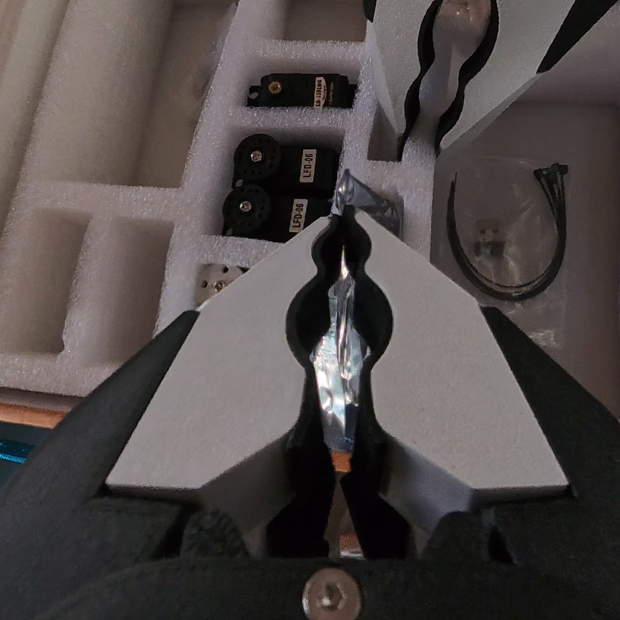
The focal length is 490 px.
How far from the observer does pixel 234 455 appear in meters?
0.072

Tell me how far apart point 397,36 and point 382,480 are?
15.5 cm

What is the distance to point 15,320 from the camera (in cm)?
21.1

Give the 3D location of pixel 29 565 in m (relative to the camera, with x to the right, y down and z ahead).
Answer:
(-0.032, 0.029, 0.063)

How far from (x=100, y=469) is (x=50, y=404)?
14.9cm

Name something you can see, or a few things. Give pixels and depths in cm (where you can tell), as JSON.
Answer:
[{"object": "white foam insert", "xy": [206, 31]}, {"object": "silvery foil bag", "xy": [335, 358], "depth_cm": 17.2}]

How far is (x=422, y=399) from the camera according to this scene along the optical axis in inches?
3.04

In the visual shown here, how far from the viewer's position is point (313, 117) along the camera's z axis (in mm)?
197

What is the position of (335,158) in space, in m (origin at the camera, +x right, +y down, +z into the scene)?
(0.012, -0.067, 0.206)

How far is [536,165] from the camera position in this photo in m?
0.230

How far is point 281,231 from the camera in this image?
20.4 centimetres

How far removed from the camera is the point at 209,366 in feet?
0.282

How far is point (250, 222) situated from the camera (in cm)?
20.0
